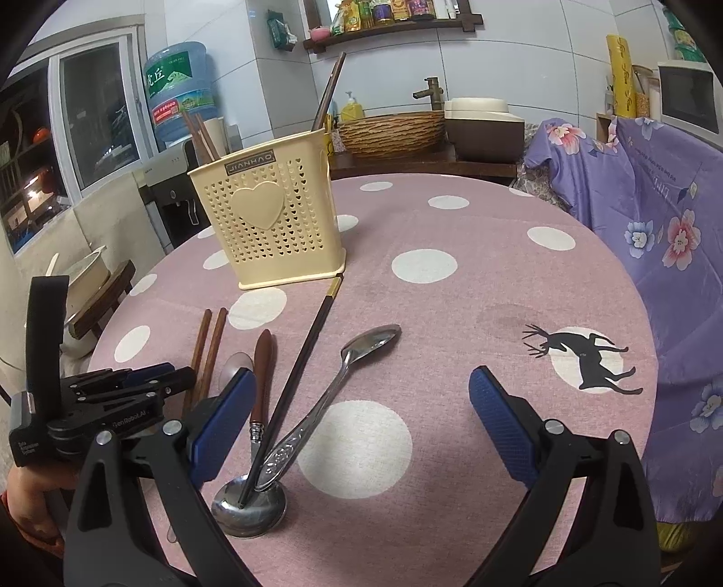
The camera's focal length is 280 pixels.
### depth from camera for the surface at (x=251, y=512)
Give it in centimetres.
Its depth is about 10.9 centimetres.

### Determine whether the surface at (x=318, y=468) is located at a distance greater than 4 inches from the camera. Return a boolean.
true

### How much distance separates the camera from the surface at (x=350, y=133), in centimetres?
Depth: 78.5 centimetres.

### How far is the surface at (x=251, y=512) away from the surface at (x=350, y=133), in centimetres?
92.3 centimetres or so.

